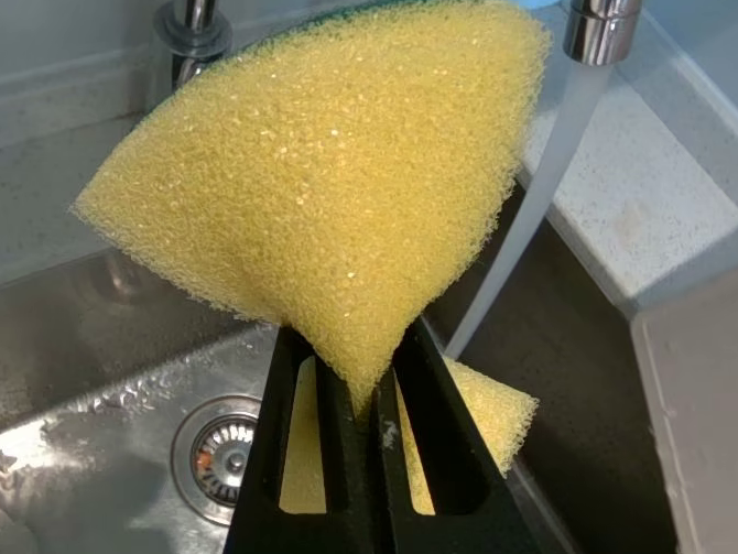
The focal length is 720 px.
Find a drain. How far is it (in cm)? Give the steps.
Pixel: (214, 438)
Endpoints: (196, 510), (224, 397)
Size in pixels = √((224 − 196)² + (510 − 397)²) = 116 px
Actual size ≈ 9.5 cm
Depth = focal length × actual size ÷ size in pixels = 720 × 9.5 ÷ 116 = 59.0 cm
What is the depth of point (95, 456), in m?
0.54
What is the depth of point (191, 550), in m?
0.53
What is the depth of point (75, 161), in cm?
45.2
